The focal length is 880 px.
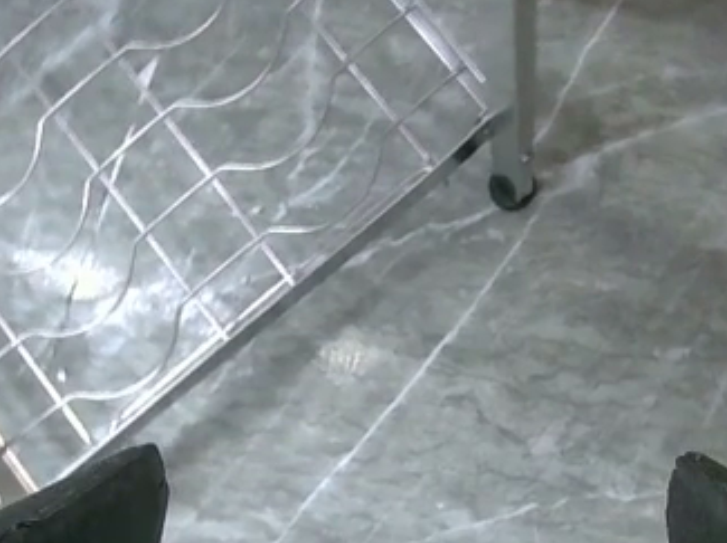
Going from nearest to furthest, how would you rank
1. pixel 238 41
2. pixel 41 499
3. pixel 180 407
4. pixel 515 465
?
1. pixel 41 499
2. pixel 515 465
3. pixel 180 407
4. pixel 238 41

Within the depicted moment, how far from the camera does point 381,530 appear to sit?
0.416 meters

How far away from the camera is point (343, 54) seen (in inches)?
18.62

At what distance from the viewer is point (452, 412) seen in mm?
424

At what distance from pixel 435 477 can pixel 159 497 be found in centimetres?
28.0

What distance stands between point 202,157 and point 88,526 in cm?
36.6

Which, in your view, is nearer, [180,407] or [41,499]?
[41,499]

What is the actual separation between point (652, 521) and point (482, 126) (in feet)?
0.672

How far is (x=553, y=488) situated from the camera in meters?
0.409

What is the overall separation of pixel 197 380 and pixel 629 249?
22.5 cm

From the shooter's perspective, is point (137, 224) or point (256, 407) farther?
point (137, 224)

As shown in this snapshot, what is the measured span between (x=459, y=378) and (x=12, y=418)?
0.228 meters

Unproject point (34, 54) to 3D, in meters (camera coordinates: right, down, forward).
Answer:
(-0.174, -0.114, 0.498)

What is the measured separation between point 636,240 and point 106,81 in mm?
289

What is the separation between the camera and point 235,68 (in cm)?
48.0

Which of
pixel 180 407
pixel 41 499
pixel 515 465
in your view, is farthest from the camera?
pixel 180 407

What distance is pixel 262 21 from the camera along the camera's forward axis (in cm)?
48.4

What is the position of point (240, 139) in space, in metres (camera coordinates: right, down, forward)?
(-0.063, -0.067, 0.471)

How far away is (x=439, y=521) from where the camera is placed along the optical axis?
1.355 ft

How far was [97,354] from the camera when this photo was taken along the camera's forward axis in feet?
1.496

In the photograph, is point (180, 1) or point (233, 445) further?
point (180, 1)

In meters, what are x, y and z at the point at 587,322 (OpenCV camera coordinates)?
(0.110, 0.025, 0.424)

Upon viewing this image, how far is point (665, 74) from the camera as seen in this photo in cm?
44.6
